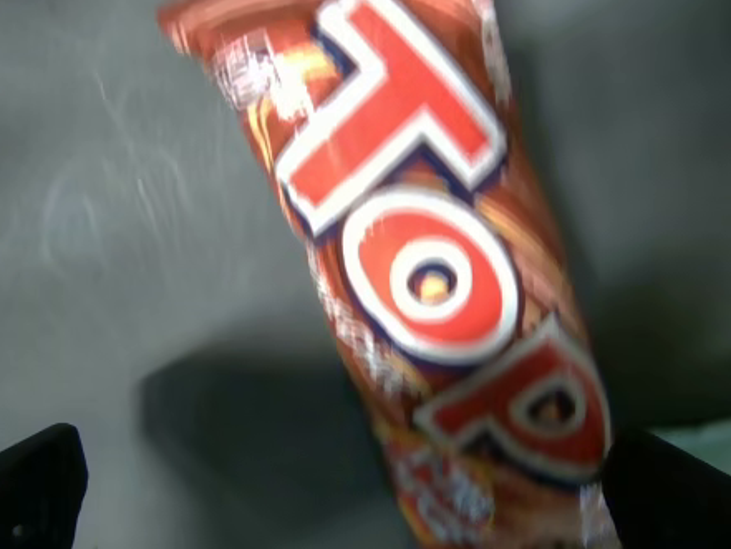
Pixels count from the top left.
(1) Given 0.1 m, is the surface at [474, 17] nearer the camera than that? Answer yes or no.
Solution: yes
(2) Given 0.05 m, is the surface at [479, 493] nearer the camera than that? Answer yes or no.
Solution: no
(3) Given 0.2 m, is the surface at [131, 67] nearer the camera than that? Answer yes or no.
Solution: yes
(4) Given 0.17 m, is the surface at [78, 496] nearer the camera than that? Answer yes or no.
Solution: yes
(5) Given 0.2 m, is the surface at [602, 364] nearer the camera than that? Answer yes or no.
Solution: yes
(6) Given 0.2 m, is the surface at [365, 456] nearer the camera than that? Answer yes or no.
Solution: yes
